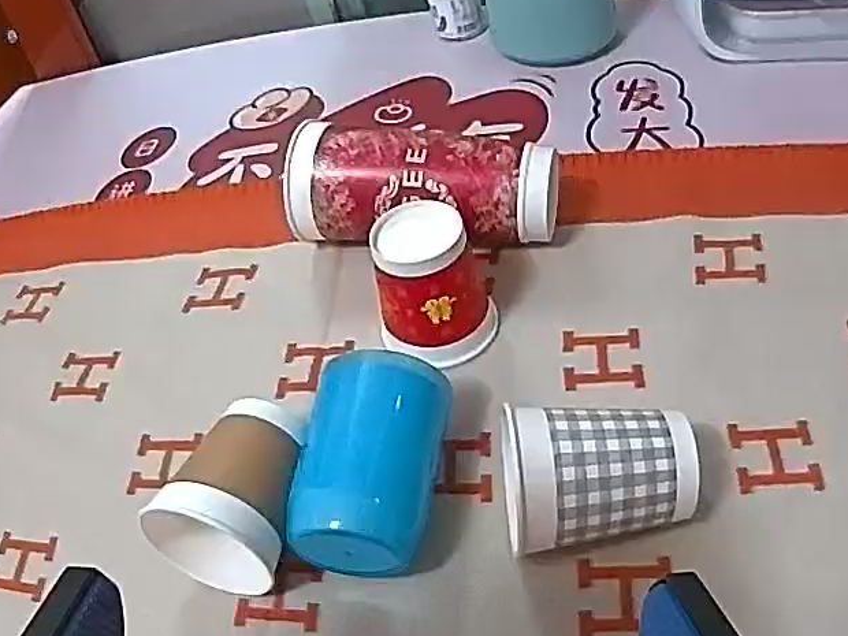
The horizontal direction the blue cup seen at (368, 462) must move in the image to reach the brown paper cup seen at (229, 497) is left.
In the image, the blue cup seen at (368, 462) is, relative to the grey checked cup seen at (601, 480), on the left.
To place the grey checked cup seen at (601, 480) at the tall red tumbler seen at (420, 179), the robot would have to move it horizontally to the left in the image.
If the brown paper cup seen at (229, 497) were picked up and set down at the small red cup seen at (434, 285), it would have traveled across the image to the right.
